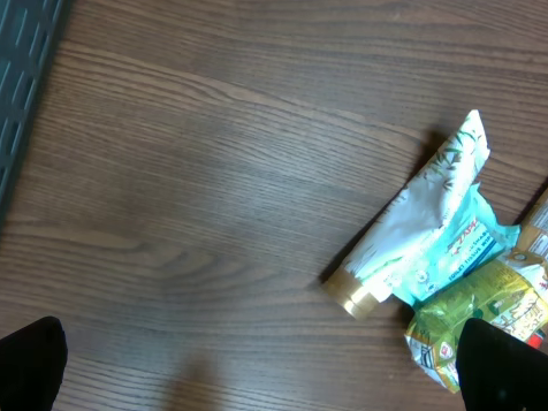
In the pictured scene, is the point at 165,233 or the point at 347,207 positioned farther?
the point at 347,207

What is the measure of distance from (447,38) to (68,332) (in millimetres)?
463

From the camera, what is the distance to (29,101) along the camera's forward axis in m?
0.291

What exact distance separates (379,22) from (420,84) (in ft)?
0.238

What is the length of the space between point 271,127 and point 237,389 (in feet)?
0.841

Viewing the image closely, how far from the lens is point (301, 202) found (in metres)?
0.362

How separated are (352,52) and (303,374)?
31.9 centimetres

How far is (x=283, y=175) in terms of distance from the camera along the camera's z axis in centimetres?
35.9

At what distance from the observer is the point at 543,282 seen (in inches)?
12.46

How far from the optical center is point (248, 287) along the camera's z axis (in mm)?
359

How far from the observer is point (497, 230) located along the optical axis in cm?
37.4

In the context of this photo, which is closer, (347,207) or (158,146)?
(158,146)

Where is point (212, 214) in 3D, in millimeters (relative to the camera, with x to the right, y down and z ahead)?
(-59, 9, 352)

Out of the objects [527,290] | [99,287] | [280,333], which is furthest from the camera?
[280,333]

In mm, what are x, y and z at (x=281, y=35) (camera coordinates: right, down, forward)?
(7, -161, 354)

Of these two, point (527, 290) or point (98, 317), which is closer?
point (527, 290)

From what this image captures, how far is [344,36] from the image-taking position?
14.27 inches

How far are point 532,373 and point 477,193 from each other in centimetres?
33.9

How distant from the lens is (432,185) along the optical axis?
0.346 metres

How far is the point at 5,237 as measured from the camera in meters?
0.327

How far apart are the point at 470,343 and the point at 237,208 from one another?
28.0cm

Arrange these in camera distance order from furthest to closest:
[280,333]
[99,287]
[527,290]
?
[280,333] → [99,287] → [527,290]

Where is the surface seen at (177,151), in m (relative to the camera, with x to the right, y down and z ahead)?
(-0.090, -0.050, 0.345)
